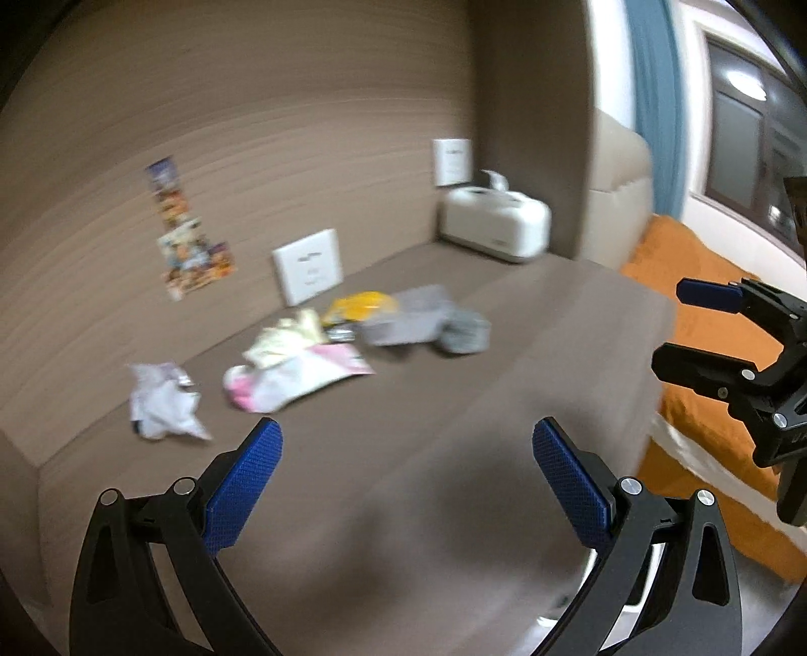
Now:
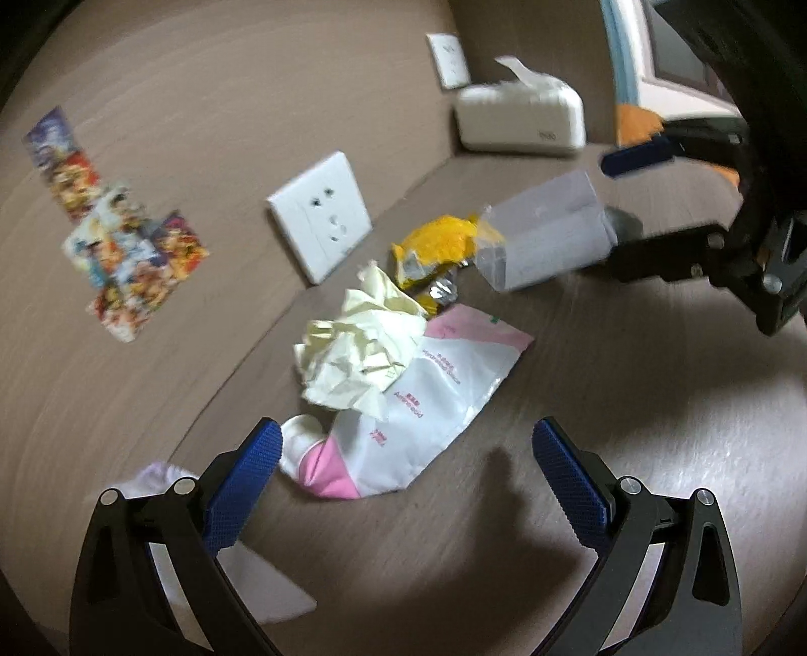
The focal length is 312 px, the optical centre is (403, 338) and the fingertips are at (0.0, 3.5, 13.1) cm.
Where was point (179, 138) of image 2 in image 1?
[236, 200]
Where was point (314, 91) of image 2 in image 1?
[326, 183]
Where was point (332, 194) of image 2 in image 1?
[317, 255]
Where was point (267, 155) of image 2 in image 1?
[282, 223]
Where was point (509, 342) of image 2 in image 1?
[353, 370]
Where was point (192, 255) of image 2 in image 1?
[227, 268]
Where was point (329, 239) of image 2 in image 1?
[304, 284]
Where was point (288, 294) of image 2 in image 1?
[271, 307]
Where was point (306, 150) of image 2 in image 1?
[310, 222]
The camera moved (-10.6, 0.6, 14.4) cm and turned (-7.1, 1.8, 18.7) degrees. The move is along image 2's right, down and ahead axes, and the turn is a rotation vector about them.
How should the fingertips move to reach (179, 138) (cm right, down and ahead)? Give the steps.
Same point in image 1: (236, 200)
Lens distortion: too large to triangulate
Estimated depth: about 12.6 cm
Right of the camera: about -14.0 cm
Down from the camera: about -12.5 cm
From the fingertips = (right, down, depth) - fingertips = (-14.0, -12.5, 12.6) - (0.0, 3.5, 13.1) = (-14.0, -16.0, -0.5) cm
If I closed now, would that point be between the fingertips? no
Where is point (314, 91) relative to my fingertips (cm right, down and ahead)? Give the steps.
Same point in image 1: (326, 183)
Lens distortion: too large to triangulate
Estimated depth: about 18.8 cm
Right of the camera: about -7.3 cm
Down from the camera: about -20.3 cm
From the fingertips = (right, down, depth) - fingertips = (-7.3, -20.3, 18.8) - (0.0, 3.5, 13.1) = (-7.3, -23.8, 5.7) cm
If I closed now, would that point be between the fingertips? no
